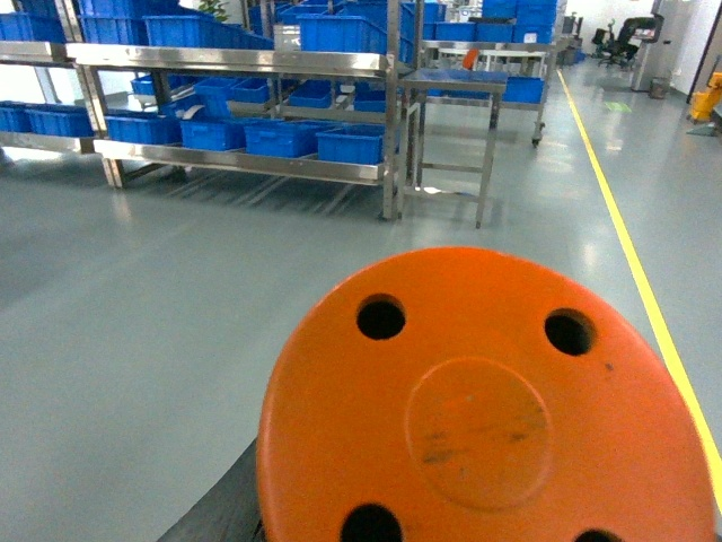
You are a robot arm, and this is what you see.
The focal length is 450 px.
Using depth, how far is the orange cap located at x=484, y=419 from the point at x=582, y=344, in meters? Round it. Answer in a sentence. The actual distance between the orange cap located at x=484, y=419 and the point at x=582, y=344 is close to 0.03 metres.
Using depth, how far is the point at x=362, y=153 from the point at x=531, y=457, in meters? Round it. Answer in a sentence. The actual distance between the point at x=362, y=153 and the point at x=531, y=457 is close to 2.43 metres.
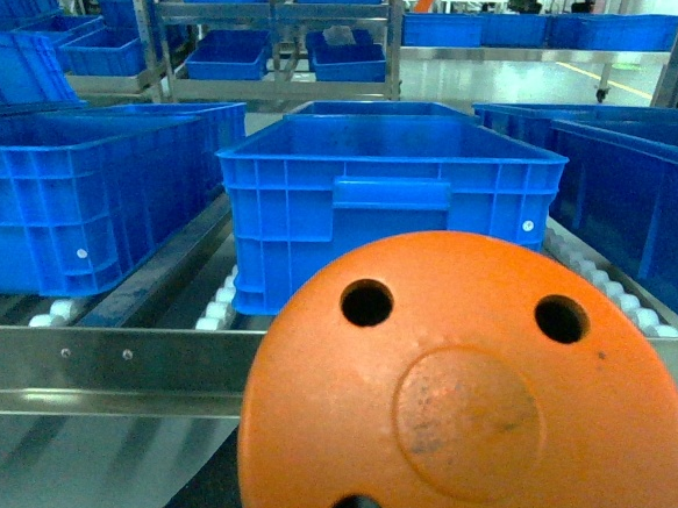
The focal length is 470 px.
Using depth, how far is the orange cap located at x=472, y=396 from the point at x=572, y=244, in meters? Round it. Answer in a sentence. The actual distance between the orange cap located at x=472, y=396 and the point at x=572, y=244 is close to 0.70 metres.
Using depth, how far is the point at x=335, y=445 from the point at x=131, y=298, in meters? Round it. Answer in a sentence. The actual distance between the point at x=335, y=445 and the point at x=131, y=298 is close to 0.46 metres.
